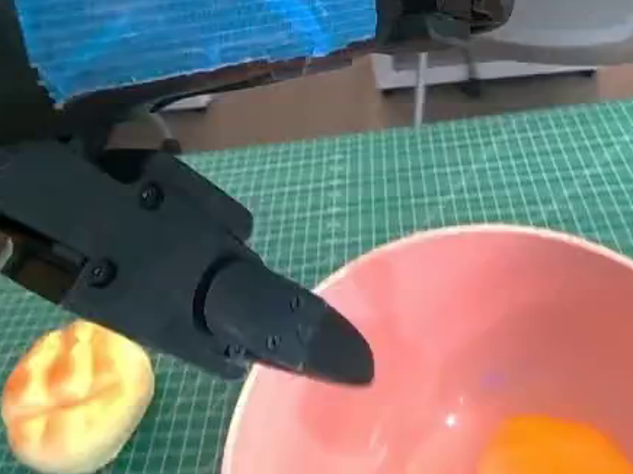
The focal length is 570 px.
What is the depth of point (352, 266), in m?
0.250
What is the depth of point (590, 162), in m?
0.422
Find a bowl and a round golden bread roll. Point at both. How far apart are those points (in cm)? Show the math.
Bowl: at (491, 323), depth ≈ 27.5 cm
Round golden bread roll: at (77, 396), depth ≈ 29.1 cm
Offset in the image plane ≈ 21.3 cm
Depth offset = 29.1 - 27.5 = 1.6 cm
Total distance = √(offset in the image plane² + depth offset²) = √(21.3² + 1.6²) = 21.4 cm
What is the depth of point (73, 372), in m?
0.296
